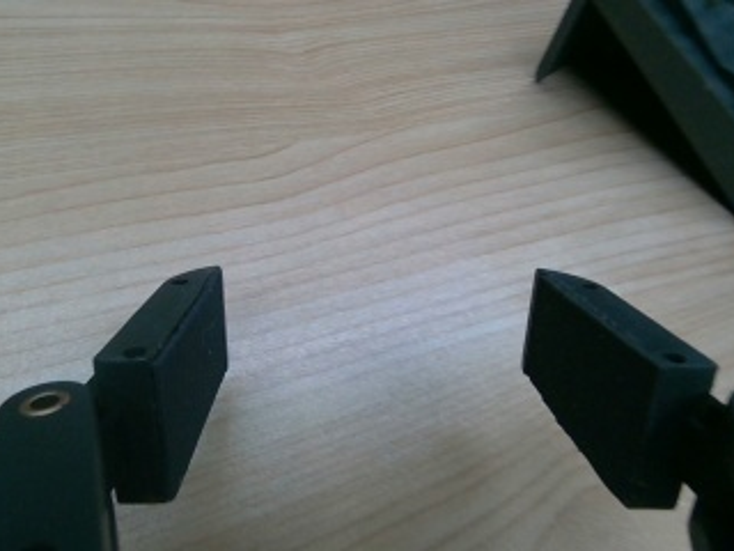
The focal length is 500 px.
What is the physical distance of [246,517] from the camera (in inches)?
4.11

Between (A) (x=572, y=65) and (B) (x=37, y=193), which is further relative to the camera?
(A) (x=572, y=65)

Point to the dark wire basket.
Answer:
(698,92)

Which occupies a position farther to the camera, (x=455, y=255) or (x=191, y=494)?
(x=455, y=255)

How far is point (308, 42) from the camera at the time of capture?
0.20 meters

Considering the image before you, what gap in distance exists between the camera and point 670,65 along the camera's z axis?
0.17 m

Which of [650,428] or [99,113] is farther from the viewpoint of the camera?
[99,113]

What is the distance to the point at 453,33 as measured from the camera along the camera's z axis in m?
0.22

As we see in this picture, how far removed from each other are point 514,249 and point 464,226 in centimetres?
1.7

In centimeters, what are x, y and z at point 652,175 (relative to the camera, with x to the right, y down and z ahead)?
(10.6, -3.7, 19.3)

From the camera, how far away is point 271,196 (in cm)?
15.1

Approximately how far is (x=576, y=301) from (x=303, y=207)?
0.09 meters

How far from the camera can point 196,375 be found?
0.08 m

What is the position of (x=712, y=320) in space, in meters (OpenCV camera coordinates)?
(0.105, 0.014, 0.159)

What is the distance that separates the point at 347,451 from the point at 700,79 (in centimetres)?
16.3

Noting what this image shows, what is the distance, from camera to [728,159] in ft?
0.59

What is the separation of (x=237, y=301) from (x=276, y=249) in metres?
0.02

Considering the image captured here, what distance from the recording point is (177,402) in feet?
0.23
